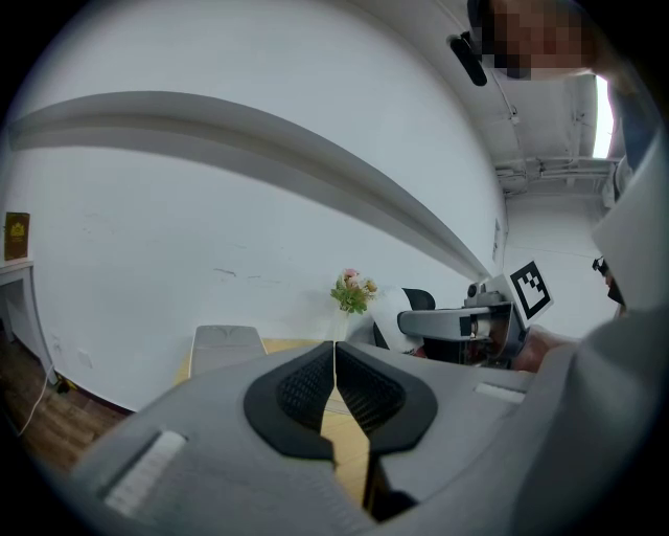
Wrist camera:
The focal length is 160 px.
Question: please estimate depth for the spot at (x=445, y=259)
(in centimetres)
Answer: approximately 121.5 cm

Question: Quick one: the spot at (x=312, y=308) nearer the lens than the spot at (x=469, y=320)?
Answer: no

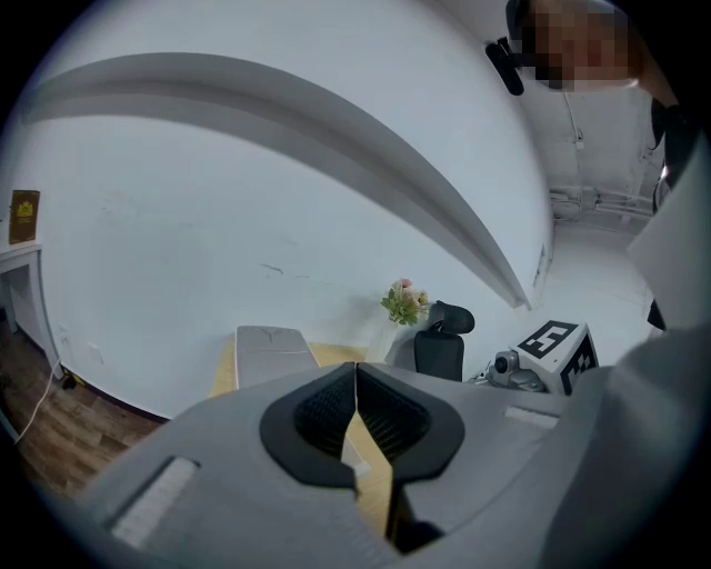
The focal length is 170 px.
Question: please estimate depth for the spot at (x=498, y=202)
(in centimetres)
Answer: approximately 71.3 cm

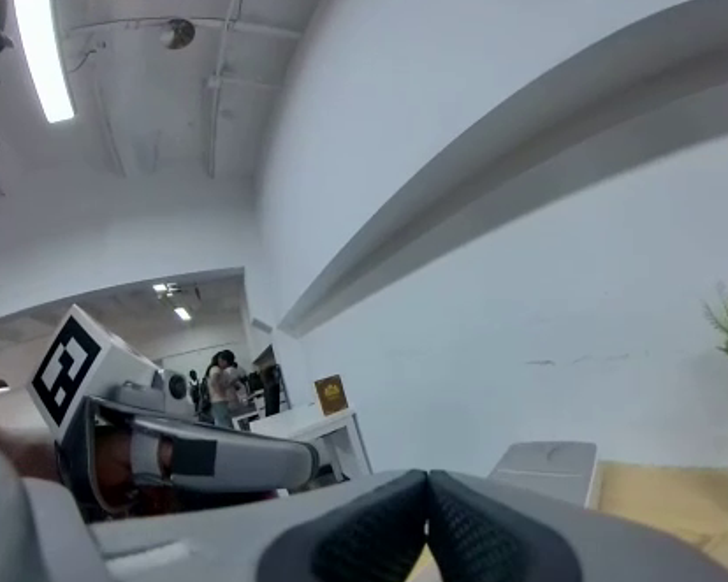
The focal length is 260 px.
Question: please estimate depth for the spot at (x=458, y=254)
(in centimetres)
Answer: approximately 74.4 cm

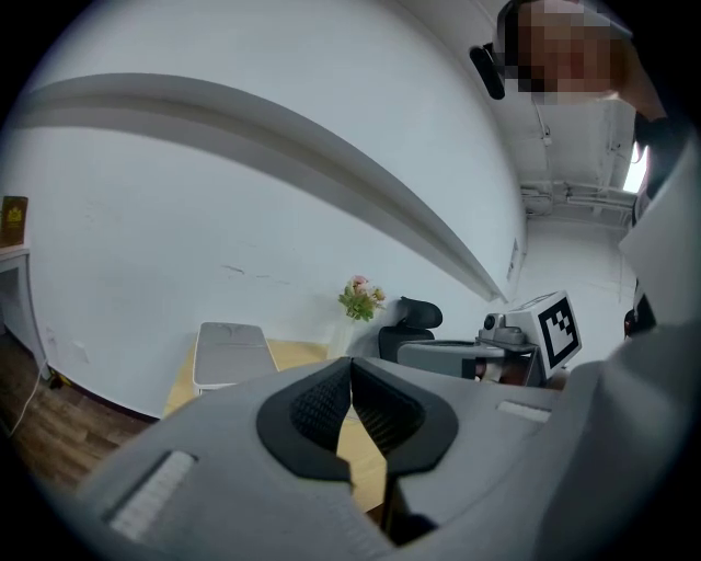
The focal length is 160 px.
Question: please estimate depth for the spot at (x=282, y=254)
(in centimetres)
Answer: approximately 58.9 cm

